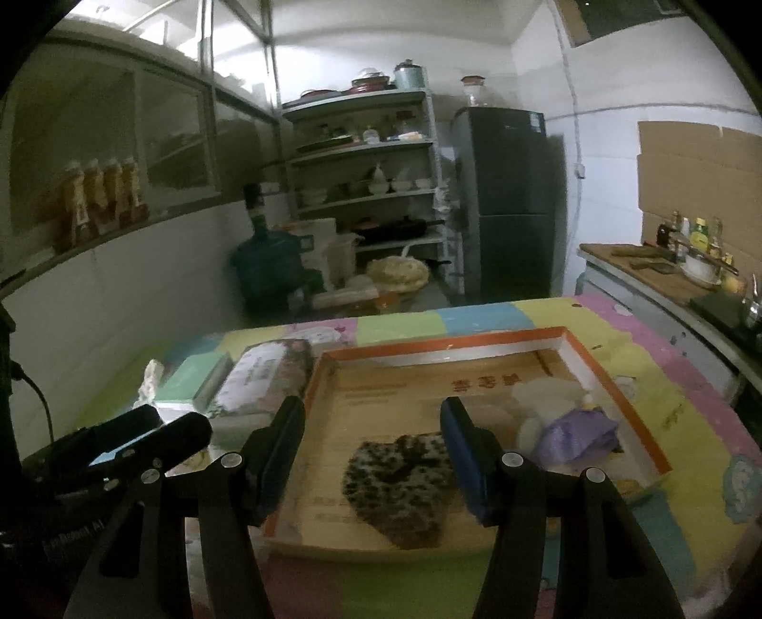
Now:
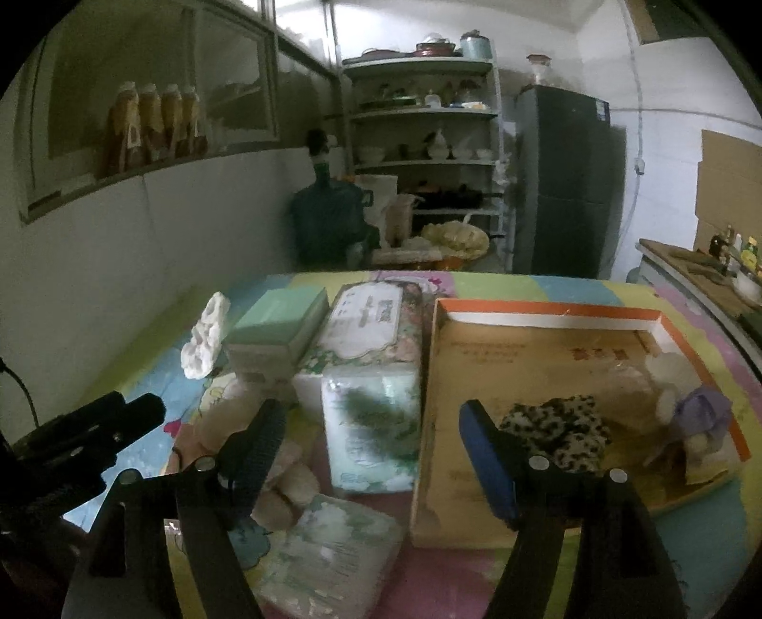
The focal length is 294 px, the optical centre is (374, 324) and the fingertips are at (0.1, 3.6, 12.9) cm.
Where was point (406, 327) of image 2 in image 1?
[278, 382]
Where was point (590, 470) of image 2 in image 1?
[423, 501]
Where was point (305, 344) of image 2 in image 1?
[207, 400]
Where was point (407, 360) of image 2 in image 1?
[272, 410]
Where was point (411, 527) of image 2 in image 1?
[274, 538]
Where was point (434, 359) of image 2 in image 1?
[318, 404]
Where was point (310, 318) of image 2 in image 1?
[212, 379]
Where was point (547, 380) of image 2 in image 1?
[420, 415]
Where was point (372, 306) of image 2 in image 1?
[258, 366]
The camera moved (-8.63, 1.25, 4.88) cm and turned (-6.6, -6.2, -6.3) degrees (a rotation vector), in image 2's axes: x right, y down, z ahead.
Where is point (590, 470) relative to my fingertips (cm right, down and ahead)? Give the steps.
Match in image 1: (423, 501)
Lens distortion: too large to triangulate
Depth by eye ≈ 11.8 cm
Right of the camera ≈ 12.3 cm
Down from the camera ≈ 8.3 cm
Offset = (right, down, depth) - fingertips = (12.3, 8.3, 11.8) - (0.1, 3.6, 12.9) = (12.2, 4.7, -1.1) cm
Between the fingers? no
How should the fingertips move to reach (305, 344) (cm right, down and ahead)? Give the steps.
Match in image 1: (207, 400)
Lens distortion: too large to triangulate
Depth by eye ≈ 21.9 cm
Right of the camera = (x - centre x) × depth / focal length = (305 - 374) × 21.9 / 294 = -5.1 cm
Down from the camera = (y - centre y) × depth / focal length = (344 - 324) × 21.9 / 294 = 1.5 cm
Offset = (right, down, depth) - fingertips = (-5.1, 1.5, 21.9) - (0.1, 3.6, 12.9) = (-5.2, -2.1, 9.0) cm
Between the fingers? no
